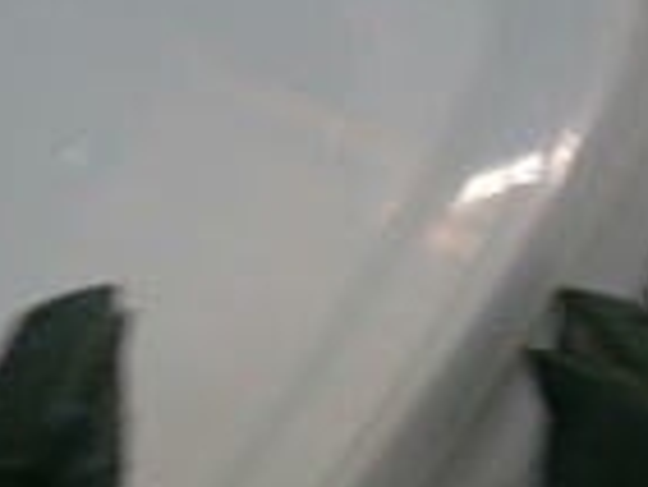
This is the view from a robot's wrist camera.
1. Please report the distance between the lens and pixel 631,328.
[A] 5.5 centimetres
[B] 2.1 centimetres
[C] 8.8 centimetres
[D] 3.4 centimetres
C
2. Please report the distance between the lens and pixel 457,204.
[A] 5.5 centimetres
[B] 10.1 centimetres
B
3. Please report the distance between the lens and pixel 549,434.
[A] 19.1 centimetres
[B] 9.2 centimetres
B
4. Please report the distance between the lens and pixel 429,71.
[A] 41.7 centimetres
[B] 5.7 centimetres
[C] 21.5 centimetres
[D] 11.0 centimetres
D
5. Please report the distance between the lens and pixel 420,43.
[A] 11.3 centimetres
[B] 35.3 centimetres
[C] 62.5 centimetres
[D] 20.0 centimetres
A
